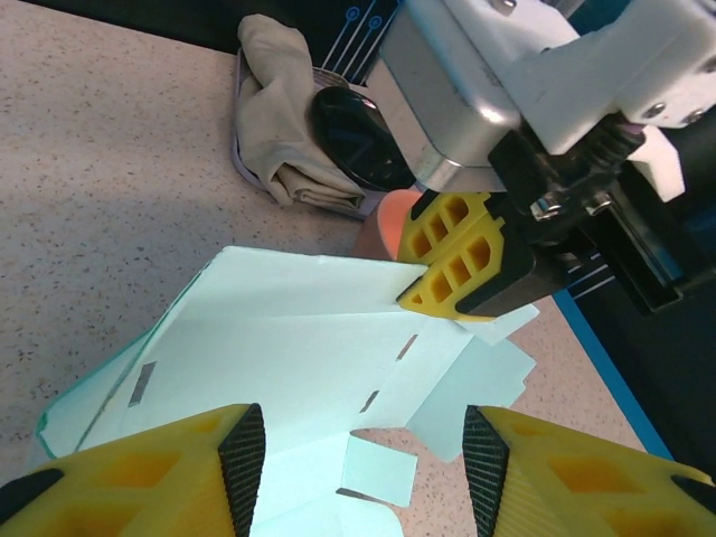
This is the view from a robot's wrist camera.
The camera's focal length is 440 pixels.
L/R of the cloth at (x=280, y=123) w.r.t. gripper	left
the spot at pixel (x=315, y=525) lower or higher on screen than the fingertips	lower
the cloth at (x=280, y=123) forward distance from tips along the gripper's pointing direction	35 cm
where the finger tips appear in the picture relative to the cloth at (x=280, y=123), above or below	below
